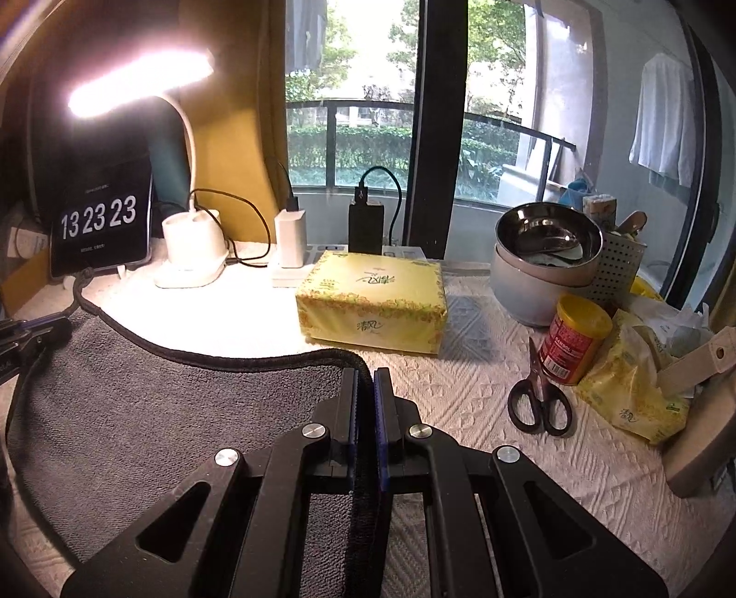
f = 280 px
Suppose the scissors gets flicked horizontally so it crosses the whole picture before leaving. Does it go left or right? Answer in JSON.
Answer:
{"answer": "left"}
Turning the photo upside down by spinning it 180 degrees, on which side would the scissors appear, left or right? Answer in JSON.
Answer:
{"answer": "left"}
